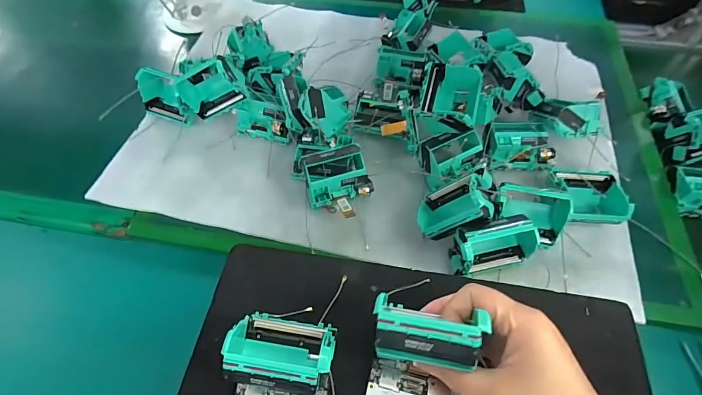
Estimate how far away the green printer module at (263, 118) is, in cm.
46.7
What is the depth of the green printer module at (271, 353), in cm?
26.6
